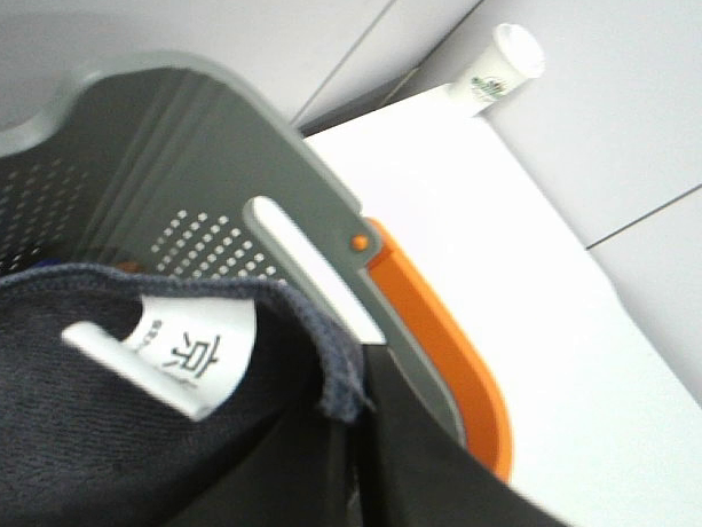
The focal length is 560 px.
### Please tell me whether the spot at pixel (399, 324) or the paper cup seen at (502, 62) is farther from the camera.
the paper cup seen at (502, 62)

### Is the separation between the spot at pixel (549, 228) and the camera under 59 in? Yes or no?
yes

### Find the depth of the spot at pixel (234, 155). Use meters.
0.304 m

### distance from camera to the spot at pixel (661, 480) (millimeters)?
712 mm

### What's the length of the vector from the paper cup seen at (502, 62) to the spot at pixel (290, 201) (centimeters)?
59.3 cm

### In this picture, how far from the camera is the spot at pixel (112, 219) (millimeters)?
348 mm

